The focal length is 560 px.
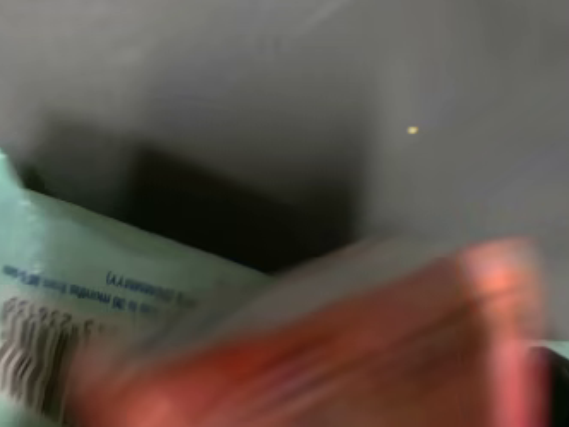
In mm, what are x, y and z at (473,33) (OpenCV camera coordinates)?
(36, -35, 109)

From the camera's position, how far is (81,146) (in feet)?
0.319

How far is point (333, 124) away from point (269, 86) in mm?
14

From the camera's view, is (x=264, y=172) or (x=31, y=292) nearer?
(x=31, y=292)

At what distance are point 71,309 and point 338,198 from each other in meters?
0.054

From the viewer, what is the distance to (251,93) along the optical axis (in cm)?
10.2

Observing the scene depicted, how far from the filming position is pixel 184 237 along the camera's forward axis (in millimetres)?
106

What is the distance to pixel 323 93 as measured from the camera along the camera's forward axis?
10.5 centimetres

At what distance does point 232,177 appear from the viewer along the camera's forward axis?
0.344 feet

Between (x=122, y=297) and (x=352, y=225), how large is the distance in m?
0.048

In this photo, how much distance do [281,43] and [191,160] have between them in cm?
2.7

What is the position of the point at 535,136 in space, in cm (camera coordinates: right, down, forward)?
(5.1, -1.6, 11.8)

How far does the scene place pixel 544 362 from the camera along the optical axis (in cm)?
9.3

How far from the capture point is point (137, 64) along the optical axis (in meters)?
0.096

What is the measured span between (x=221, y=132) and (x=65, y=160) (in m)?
0.029

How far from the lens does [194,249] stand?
97 mm

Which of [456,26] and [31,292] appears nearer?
[31,292]

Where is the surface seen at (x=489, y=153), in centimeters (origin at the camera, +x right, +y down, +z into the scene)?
(4.1, -1.2, 11.6)

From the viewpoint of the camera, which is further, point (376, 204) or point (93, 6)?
point (376, 204)

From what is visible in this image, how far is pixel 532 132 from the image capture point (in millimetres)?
117

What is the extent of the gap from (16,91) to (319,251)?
0.064 meters
